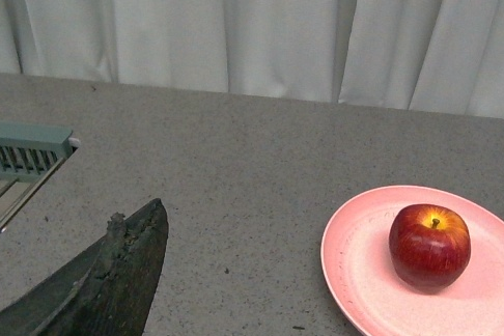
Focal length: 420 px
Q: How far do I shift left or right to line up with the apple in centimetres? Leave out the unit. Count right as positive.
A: +11.1
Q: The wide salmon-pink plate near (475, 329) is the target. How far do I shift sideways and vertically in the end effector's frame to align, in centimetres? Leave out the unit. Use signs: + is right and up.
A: (+15.3, -27.4)
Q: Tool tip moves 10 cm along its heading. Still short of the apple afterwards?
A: yes
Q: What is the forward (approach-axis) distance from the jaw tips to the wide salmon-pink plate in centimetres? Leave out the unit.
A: 16.1
